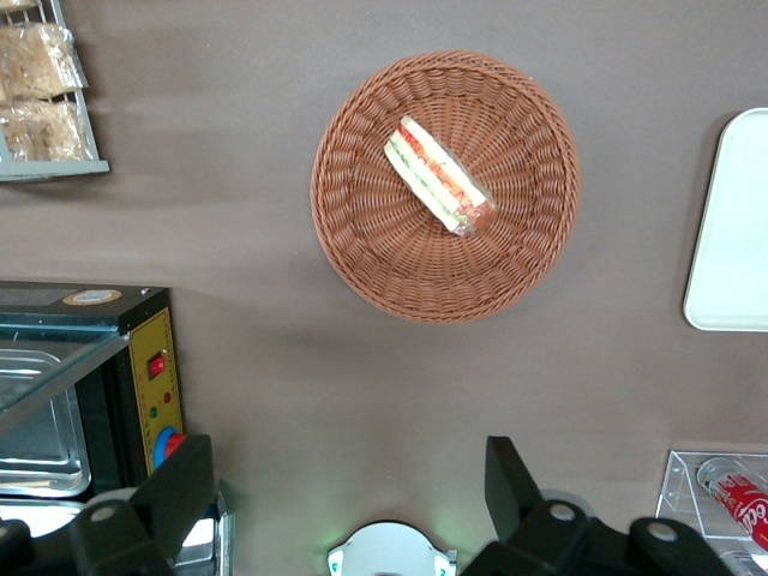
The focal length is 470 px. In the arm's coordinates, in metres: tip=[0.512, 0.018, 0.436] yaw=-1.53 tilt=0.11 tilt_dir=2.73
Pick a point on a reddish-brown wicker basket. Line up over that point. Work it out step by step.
Reddish-brown wicker basket: pixel (423, 273)
Where the gripper would land: (391, 246)
Gap right in the image ≈ 0.039 m
Gap up in the image ≈ -0.035 m
Image right, in the arm's axes = (cos(yaw), sin(yaw)) = (cos(-1.53), sin(-1.53)) = (0.041, -0.999)
Image up, in the arm's axes = (-sin(yaw), cos(yaw)) = (0.999, 0.041)
Move = gap right × image right + gap up × image up = 0.039 × (0.041, -0.999) + (-0.035) × (0.999, 0.041) = (-0.033, -0.040) m
New position = tip + move = (0.512, 0.018) + (-0.033, -0.040) = (0.479, -0.022) m
Distance to move = √((-0.033)² + (-0.040)²) = 0.052 m
Already lined up (within 0.02 m)? 0.052 ≥ 0.02, so no
